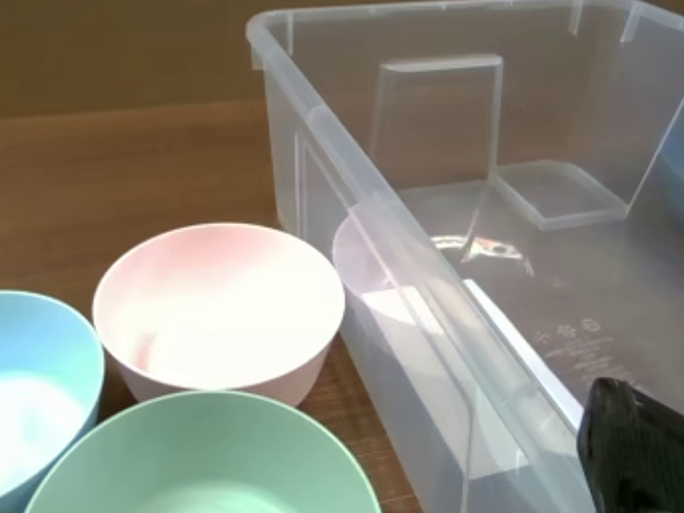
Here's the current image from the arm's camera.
Pick the one farther from the gripper's fingertips: the container located at [208, 466] or the light blue bowl located at [4, 340]?
=> The light blue bowl
On the screen, to get to the container located at [208, 466], which vertical direction does the pale pink cup need to take?
=> Down
Horizontal direction for moving the pale pink cup to the light blue bowl located at [4, 340]? (left/right)
=> Left
Does the gripper overshoot the pale pink cup with its fingertips when it advances 0.46 m in its pointing direction? Return a boolean.
=> True
